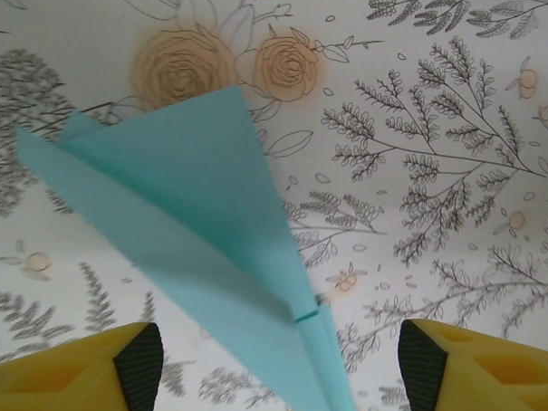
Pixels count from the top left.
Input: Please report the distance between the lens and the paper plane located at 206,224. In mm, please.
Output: 142
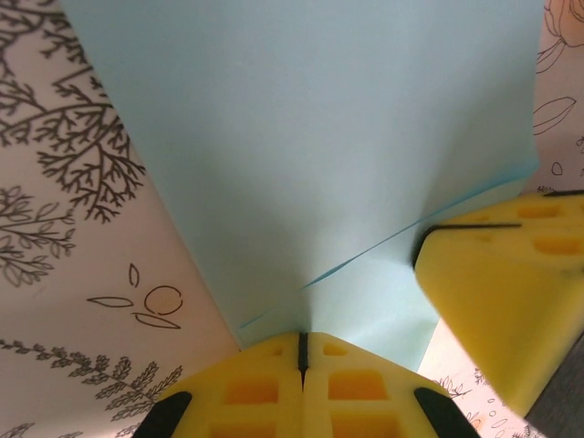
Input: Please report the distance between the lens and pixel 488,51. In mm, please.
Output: 81
